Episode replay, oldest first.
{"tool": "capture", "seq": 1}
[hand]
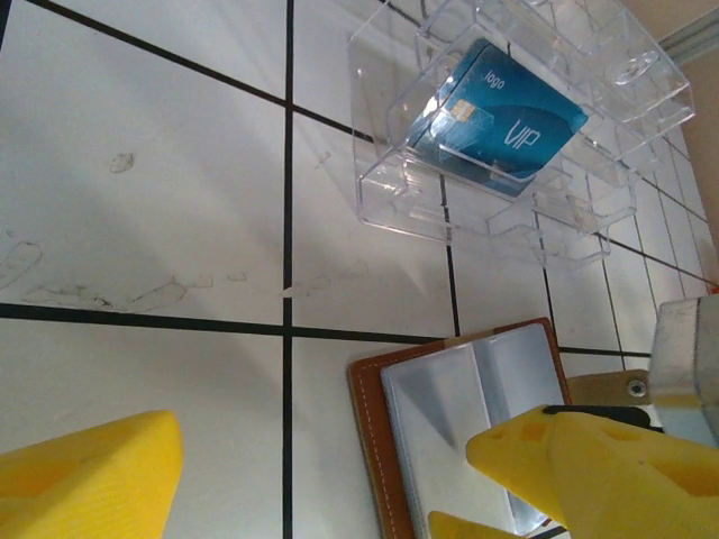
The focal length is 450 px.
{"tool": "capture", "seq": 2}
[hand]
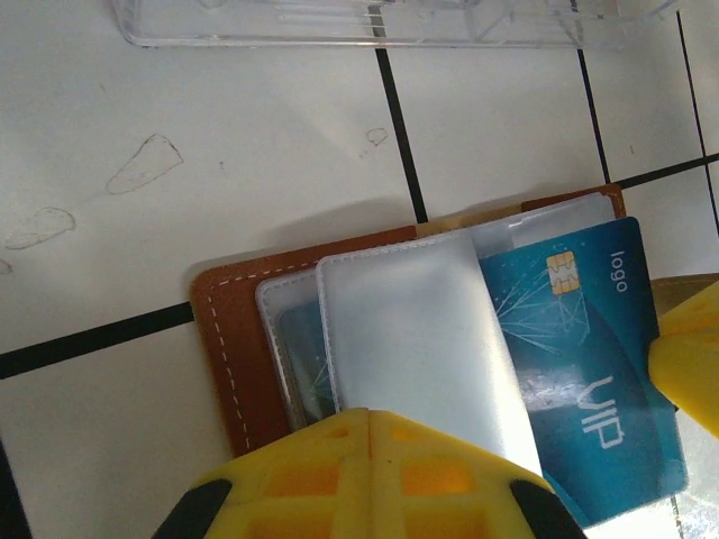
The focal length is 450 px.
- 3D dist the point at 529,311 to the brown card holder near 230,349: 7.9 cm
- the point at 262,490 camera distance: 6.3 cm
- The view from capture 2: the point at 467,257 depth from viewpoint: 11.1 cm
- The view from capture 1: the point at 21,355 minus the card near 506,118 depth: -8.2 cm
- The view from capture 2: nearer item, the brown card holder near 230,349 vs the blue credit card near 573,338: the brown card holder
